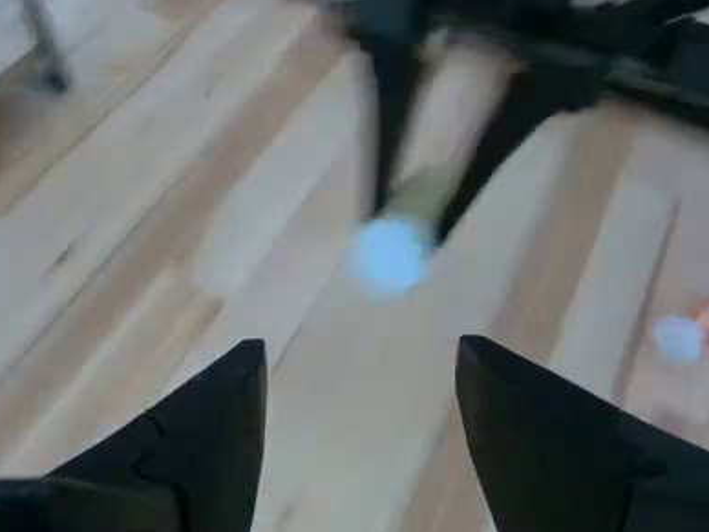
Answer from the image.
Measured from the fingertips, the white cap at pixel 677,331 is 32 centimeters away.
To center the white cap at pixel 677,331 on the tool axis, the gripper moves 21 centimeters to the right and 10 centimeters down.
